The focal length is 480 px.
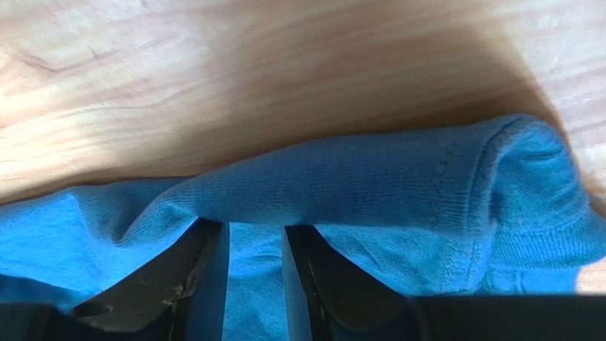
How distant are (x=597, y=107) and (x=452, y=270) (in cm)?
5.3

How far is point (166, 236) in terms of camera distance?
136 mm

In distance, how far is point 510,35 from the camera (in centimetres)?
8.6

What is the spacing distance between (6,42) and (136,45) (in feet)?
0.101

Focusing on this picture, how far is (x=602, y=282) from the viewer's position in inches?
6.68

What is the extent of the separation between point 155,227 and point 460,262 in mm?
82

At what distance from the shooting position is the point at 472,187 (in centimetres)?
10.2

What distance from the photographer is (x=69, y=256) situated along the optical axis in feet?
0.579

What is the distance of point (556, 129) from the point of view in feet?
0.346

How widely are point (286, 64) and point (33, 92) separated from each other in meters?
0.065

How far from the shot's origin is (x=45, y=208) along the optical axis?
15.5cm

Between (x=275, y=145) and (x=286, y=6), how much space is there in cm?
4.4

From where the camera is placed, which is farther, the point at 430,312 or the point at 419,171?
the point at 419,171

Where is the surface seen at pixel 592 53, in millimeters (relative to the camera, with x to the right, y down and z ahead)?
(50, -20, 87)

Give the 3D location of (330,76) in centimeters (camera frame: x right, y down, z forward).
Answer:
(0.5, -1.9, 9.8)

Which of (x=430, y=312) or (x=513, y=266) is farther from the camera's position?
(x=513, y=266)

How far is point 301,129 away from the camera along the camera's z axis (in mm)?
115

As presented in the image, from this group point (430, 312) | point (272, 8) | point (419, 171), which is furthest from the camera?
point (419, 171)

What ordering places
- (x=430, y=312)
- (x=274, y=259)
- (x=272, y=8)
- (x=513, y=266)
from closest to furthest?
(x=430, y=312), (x=272, y=8), (x=513, y=266), (x=274, y=259)

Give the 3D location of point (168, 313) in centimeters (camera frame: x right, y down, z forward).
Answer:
(-1.9, 2.0, 6.6)

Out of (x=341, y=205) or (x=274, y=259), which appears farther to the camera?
(x=274, y=259)

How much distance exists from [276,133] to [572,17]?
0.208 feet

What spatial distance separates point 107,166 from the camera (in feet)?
0.458
